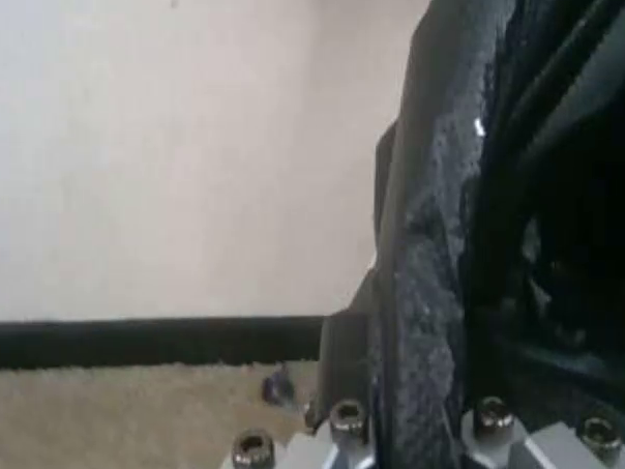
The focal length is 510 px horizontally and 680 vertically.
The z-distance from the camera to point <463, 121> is 7.7 cm.
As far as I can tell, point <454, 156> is 7.6 cm from the camera.
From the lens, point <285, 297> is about 58.7 cm away.
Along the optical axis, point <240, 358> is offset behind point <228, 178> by 11.2 cm.
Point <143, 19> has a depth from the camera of 41.2 cm.
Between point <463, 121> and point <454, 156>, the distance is 0.5 cm.
